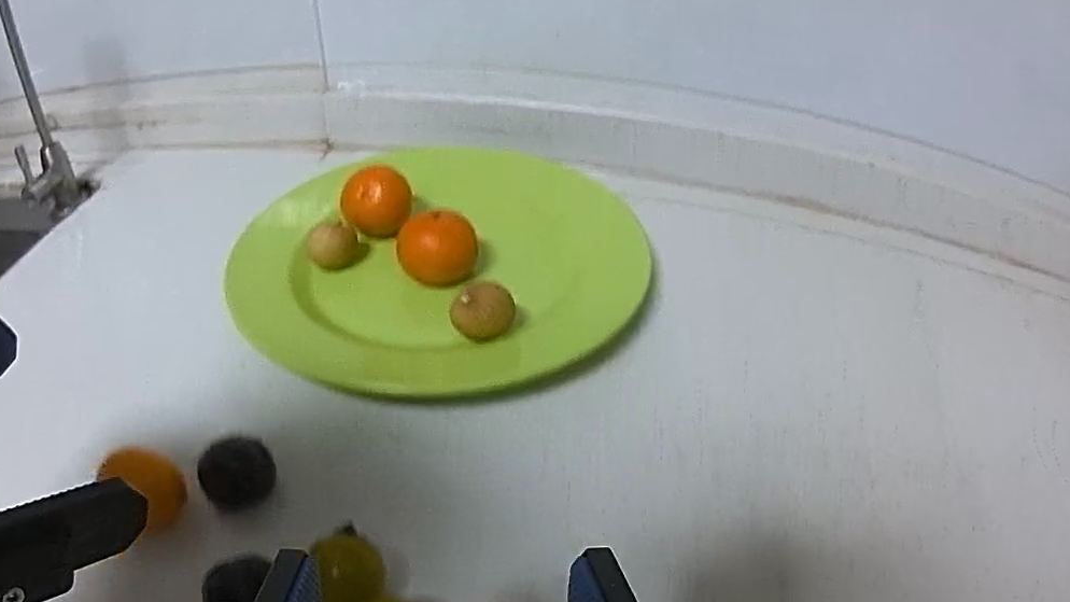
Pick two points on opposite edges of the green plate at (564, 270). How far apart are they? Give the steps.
Physical span ≈ 21.5 cm
Edges: (224, 274), (655, 274)
Span in the image = 655 − 224 = 431 px
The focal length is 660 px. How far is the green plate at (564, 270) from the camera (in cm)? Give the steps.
Depth = focal length × physical span ÷ span in the image = 660 × 21.5 ÷ 431 = 32.9 cm
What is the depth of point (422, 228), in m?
0.315
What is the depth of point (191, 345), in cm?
31.7
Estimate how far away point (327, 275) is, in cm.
34.2
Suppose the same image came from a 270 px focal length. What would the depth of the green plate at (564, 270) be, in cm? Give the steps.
Depth = focal length × physical span ÷ span in the image = 270 × 21.5 ÷ 431 = 13.5 cm
